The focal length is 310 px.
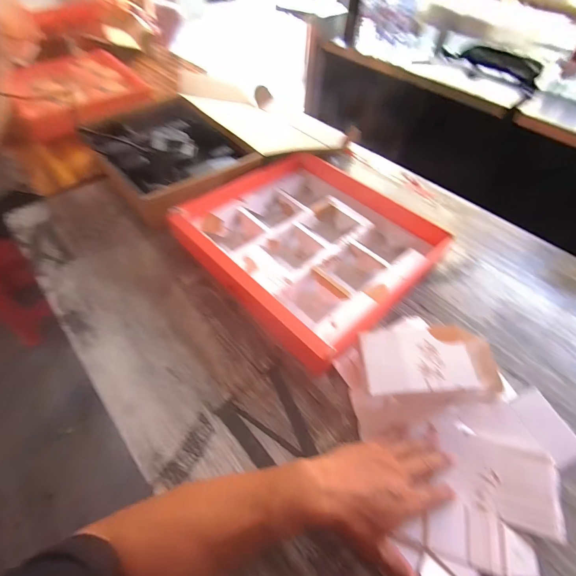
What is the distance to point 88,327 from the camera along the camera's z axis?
48.3cm

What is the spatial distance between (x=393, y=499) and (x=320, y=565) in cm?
10.7

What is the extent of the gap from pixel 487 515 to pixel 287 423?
243mm

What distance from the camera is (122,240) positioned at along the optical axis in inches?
24.07

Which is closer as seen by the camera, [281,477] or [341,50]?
[281,477]

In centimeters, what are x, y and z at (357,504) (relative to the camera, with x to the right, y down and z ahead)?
(6.6, 20.6, 29.8)

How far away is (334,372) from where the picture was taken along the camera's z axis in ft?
1.445

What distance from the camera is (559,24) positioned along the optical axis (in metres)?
1.325

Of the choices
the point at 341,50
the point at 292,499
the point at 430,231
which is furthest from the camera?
the point at 341,50

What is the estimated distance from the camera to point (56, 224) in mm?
624

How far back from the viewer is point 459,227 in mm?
685

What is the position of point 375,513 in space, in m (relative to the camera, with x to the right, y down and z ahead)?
(0.083, 0.214, 0.296)

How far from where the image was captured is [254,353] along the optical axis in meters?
0.467

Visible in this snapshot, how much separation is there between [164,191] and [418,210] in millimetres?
541

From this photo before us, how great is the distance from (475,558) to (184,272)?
53.6cm

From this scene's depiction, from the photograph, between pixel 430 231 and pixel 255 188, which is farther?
pixel 255 188

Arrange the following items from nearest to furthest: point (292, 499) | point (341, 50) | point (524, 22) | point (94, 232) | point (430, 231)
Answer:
point (292, 499)
point (430, 231)
point (94, 232)
point (341, 50)
point (524, 22)

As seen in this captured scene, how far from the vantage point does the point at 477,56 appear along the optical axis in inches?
41.39

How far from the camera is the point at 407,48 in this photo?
42.06 inches

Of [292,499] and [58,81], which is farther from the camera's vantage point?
[58,81]

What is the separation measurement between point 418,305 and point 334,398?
0.735 ft

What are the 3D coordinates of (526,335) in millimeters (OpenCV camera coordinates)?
(384, 76, 505)

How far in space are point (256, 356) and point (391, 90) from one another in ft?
3.955
